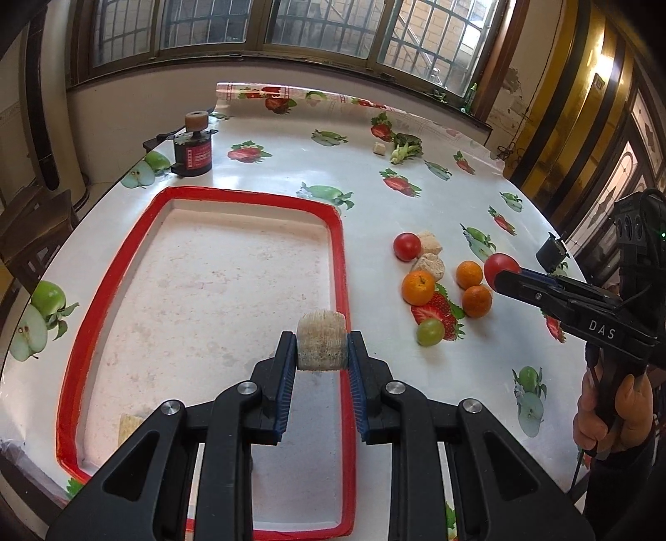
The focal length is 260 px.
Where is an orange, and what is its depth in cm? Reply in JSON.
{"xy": [419, 282], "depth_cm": 23.5}
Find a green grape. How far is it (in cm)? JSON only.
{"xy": [431, 329], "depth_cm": 21.1}
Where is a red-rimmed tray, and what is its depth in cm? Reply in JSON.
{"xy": [170, 194], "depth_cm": 25.1}
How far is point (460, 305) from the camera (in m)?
0.27
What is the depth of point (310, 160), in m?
0.41
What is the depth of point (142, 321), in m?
0.18
